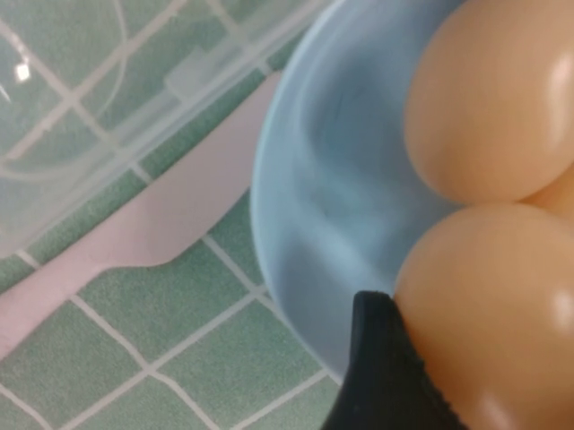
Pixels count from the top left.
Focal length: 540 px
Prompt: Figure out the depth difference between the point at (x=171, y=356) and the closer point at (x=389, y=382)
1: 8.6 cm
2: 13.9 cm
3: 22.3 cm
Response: 1

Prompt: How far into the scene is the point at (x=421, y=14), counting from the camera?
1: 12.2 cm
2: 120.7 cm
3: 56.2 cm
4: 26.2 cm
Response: 1

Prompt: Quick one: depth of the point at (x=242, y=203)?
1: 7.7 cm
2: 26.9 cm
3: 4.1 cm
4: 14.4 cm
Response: 4

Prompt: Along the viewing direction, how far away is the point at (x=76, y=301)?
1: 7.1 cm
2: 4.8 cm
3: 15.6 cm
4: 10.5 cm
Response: 3

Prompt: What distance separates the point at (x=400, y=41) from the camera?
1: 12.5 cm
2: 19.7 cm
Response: 1

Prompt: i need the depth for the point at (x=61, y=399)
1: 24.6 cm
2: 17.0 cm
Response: 2

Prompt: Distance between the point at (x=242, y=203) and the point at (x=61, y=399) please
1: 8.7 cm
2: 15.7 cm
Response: 1

